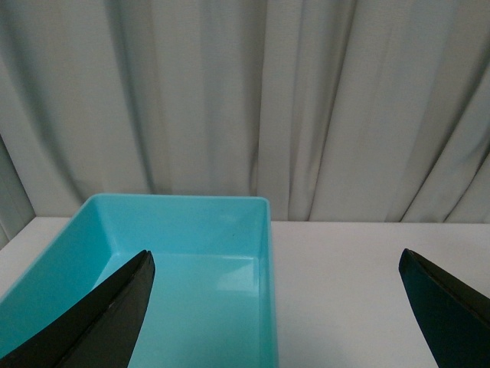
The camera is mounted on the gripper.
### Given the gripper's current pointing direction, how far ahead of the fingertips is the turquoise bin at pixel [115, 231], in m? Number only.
0.277

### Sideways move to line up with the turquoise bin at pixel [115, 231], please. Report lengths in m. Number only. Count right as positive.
-0.196

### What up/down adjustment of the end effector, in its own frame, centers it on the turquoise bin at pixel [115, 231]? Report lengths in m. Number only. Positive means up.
-0.207

